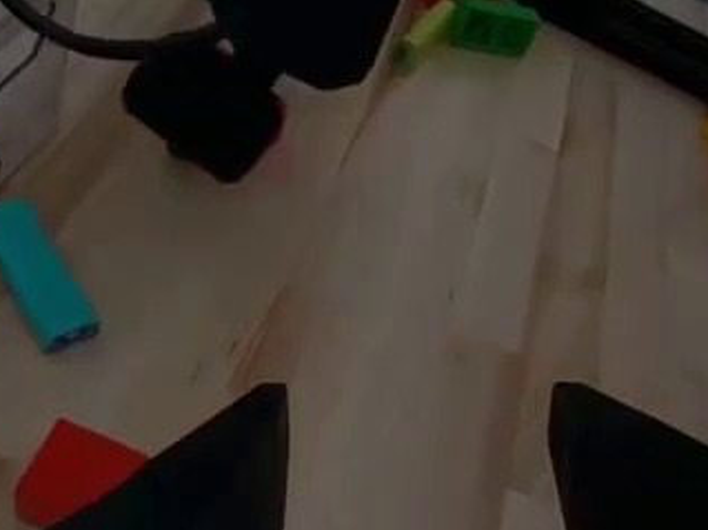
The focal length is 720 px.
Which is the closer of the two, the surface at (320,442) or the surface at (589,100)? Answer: The surface at (320,442).
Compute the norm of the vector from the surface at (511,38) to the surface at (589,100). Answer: Roughly 80 millimeters.
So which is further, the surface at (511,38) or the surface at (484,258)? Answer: The surface at (511,38).
